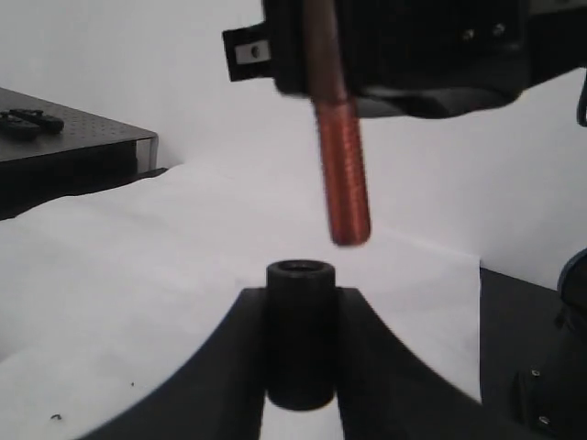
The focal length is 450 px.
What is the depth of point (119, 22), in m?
0.863
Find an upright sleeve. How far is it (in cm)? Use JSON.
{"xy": [302, 297], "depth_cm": 10.3}
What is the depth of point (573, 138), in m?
0.638
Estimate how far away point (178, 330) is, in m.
0.441
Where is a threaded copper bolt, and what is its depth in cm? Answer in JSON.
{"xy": [341, 156], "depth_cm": 13.4}
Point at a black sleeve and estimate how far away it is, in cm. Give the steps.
Location: (302, 335)
Edges: (300, 259), (300, 411)
Apparent size = 411 - 259 = 152 px
True size ~ 3.5 cm
Distance = focal length * true size / apparent size = 450 * 3.5 / 152 = 10.4 cm
